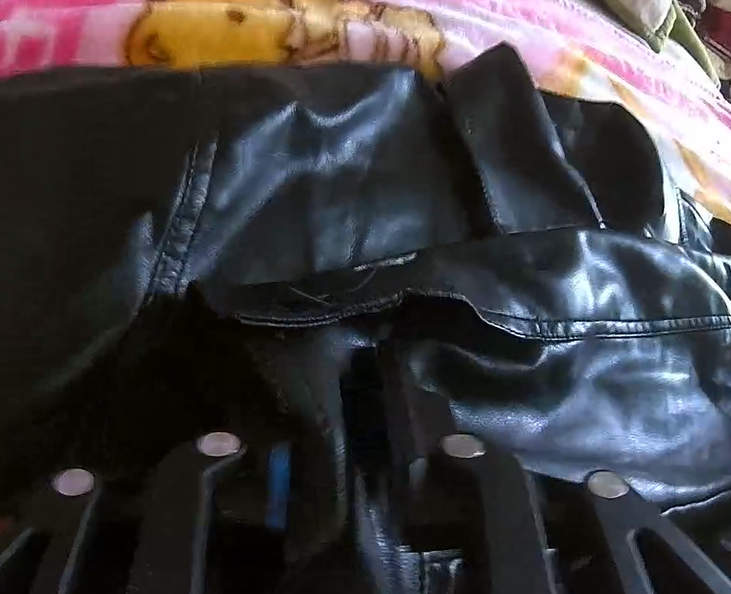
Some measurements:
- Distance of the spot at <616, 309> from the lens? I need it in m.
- 0.185 m.
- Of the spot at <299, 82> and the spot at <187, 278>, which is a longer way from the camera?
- The spot at <299, 82>.
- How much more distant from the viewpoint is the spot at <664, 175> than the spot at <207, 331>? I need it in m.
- 0.133 m.
